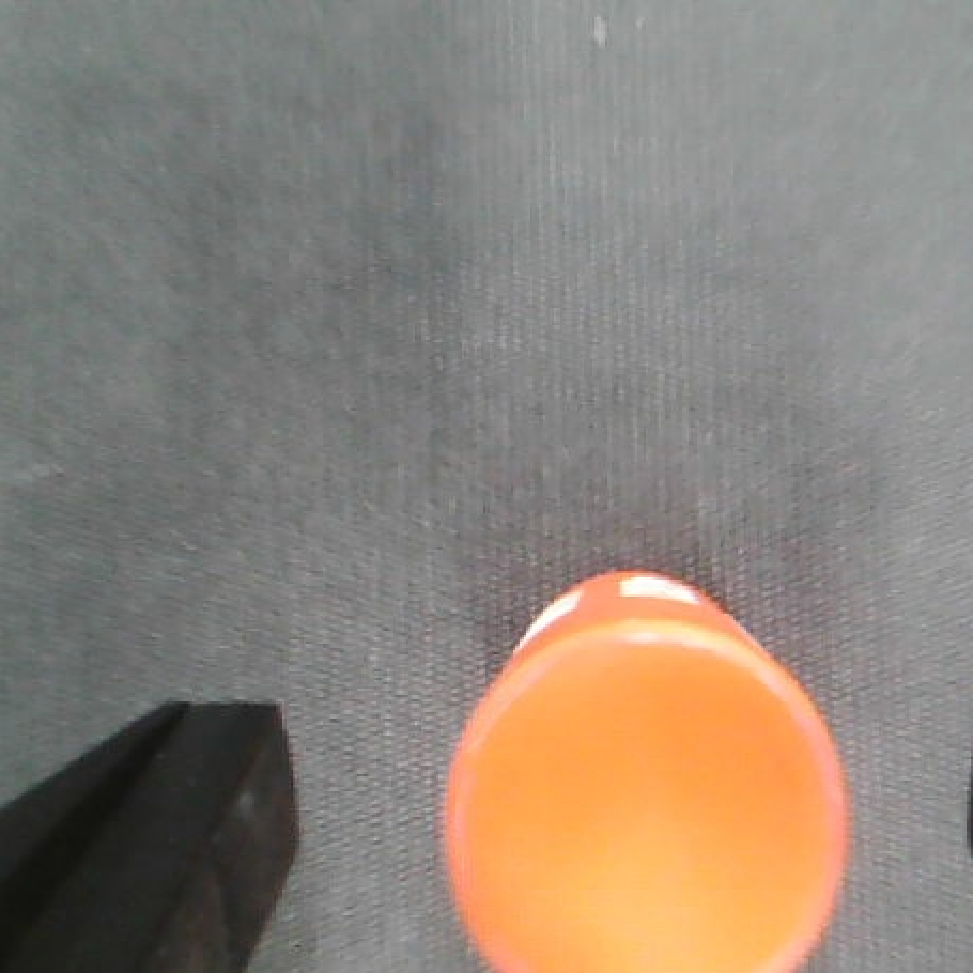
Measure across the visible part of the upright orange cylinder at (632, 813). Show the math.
Actual span: about 4.5 cm
Edges: (495, 683), (796, 968)
Span in pixels = sqrt((796 - 495)^2 + (968 - 683)^2) = 415 px
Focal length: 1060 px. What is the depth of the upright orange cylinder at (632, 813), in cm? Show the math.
Distance from the camera = focal length * actual span / span in pixels = 1060 * 4.5 / 415 = 11.5 cm
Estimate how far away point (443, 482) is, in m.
0.195
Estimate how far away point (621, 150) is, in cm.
19.8
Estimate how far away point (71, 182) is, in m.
0.197
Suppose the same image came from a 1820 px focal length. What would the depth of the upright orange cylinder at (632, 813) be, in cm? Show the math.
Distance from the camera = focal length * actual span / span in pixels = 1820 * 4.5 / 415 = 19.7 cm
